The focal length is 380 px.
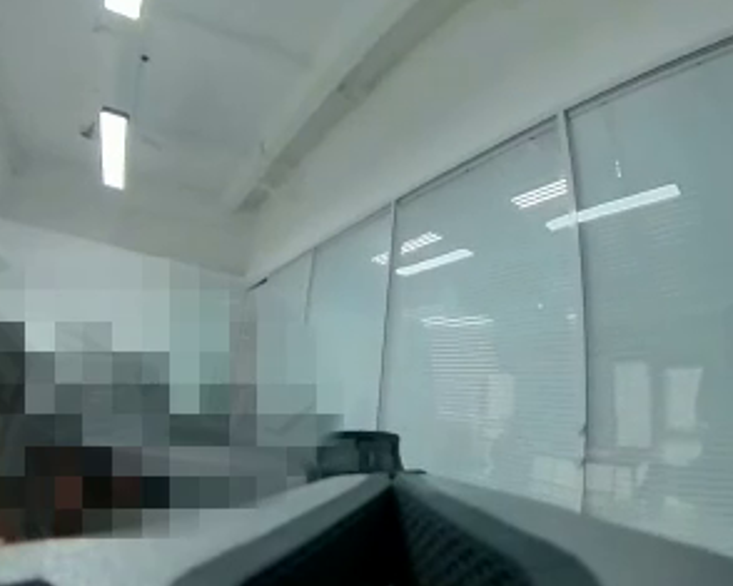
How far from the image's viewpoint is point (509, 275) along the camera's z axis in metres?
1.429

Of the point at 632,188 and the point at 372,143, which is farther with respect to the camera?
the point at 372,143

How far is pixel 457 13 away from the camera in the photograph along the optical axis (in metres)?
2.025

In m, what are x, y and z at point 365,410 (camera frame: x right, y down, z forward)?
(-0.015, 0.667, 2.094)

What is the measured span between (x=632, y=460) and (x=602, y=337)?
1.296 feet

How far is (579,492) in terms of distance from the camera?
101.5 centimetres

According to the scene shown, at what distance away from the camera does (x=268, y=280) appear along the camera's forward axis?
3.949 m

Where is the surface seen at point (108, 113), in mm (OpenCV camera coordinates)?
(-1877, -1263, 2327)

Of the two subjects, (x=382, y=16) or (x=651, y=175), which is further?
(x=382, y=16)

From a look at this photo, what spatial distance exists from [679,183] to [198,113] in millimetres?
3491

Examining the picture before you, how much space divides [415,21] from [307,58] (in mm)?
844

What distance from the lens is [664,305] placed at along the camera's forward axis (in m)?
0.906

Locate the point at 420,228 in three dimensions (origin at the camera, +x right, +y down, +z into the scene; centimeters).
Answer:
(28.3, -34.9, 197.6)

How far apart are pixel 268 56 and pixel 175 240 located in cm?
253.3

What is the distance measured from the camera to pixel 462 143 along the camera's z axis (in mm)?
1794

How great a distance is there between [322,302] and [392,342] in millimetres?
900

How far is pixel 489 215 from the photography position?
157.9 cm

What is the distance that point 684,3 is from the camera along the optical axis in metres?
0.871

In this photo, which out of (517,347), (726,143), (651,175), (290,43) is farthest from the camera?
(290,43)

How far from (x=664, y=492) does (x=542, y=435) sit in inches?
17.69

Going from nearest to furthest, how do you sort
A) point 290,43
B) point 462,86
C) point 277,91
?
point 462,86 → point 290,43 → point 277,91

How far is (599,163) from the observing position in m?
1.158
